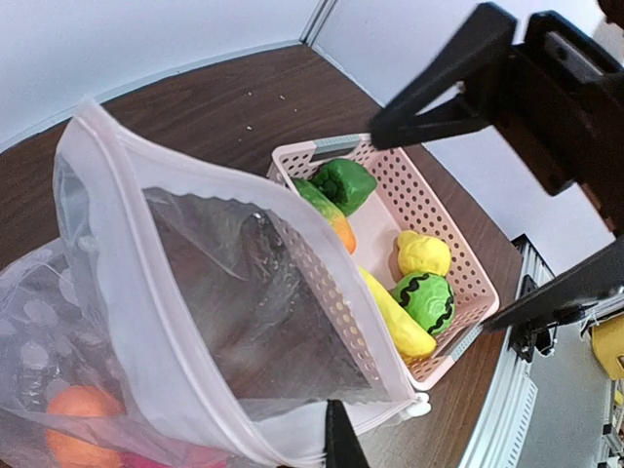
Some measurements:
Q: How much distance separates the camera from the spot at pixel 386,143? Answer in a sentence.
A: The range from the camera to the spot at pixel 386,143 is 12.2 centimeters.
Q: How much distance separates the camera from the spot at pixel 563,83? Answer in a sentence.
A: The range from the camera to the spot at pixel 563,83 is 9.7 centimeters.
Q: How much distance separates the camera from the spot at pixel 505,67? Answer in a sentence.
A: The range from the camera to the spot at pixel 505,67 is 11.1 centimeters.
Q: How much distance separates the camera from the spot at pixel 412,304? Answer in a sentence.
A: The range from the camera to the spot at pixel 412,304 is 35.6 centimeters.
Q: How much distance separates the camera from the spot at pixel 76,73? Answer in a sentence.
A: The range from the camera to the spot at pixel 76,73 is 31.5 centimeters.
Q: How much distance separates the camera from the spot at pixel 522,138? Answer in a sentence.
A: The range from the camera to the spot at pixel 522,138 is 13.1 centimeters.
